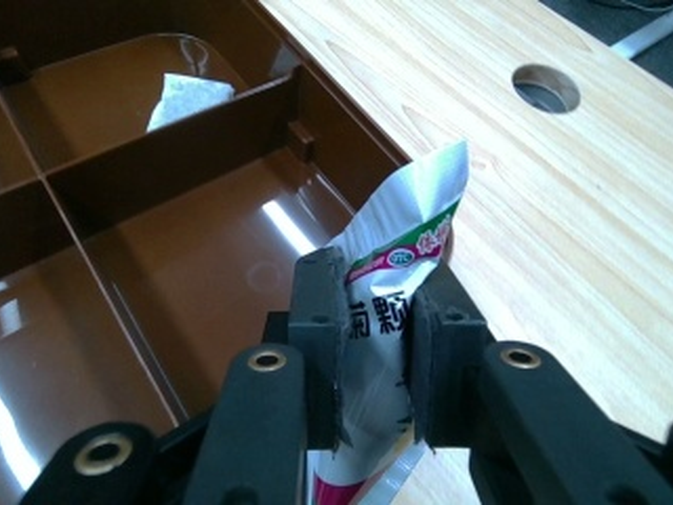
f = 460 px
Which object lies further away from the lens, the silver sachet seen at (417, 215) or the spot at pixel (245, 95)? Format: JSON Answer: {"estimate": "spot at pixel (245, 95)"}
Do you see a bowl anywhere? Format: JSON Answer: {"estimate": false}
